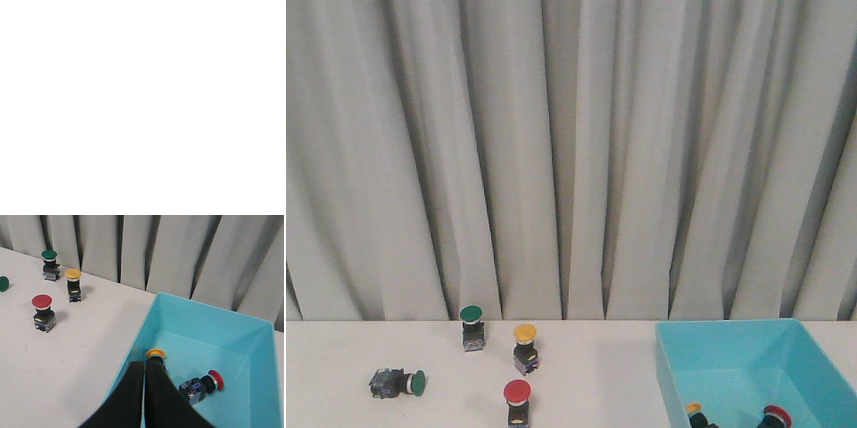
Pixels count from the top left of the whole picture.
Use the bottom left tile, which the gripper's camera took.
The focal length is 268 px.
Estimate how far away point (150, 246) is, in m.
0.67
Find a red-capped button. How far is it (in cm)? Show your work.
Position in the image: (204, 384)
Opposite edges: (196, 377), (206, 395)
Span in the image = √((206 − 196)² + (395 − 377)²) = 21 px
Real span ≈ 3.6 cm
Depth = focal length × real span ÷ span in the image = 268 × 3.6 ÷ 21 = 45.9 cm
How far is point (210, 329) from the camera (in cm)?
59.5
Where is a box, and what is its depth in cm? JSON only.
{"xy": [254, 341], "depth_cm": 57.4}
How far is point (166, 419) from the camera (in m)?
0.07
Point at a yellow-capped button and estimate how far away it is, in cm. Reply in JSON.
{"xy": [155, 355], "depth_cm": 52.0}
